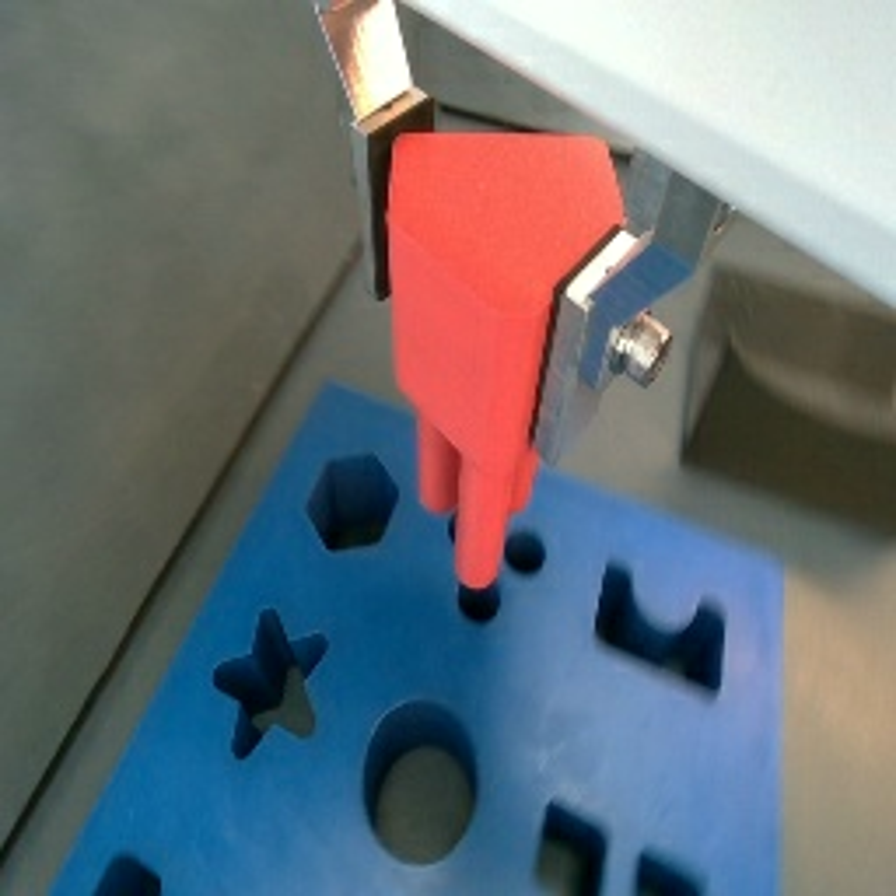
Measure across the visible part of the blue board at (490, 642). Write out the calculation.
True span ~ 24.5 cm
Opposite edges: (187, 642), (778, 642)
Span in pixels = 778 - 187 = 591 px
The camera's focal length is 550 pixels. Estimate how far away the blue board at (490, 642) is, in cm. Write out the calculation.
Distance = focal length * true span / span in pixels = 550 * 24.5 / 591 = 22.8 cm
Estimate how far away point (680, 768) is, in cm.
20.2
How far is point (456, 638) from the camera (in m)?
0.226
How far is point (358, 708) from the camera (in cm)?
21.4
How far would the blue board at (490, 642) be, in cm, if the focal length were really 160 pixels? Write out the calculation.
Distance = focal length * true span / span in pixels = 160 * 24.5 / 591 = 6.6 cm
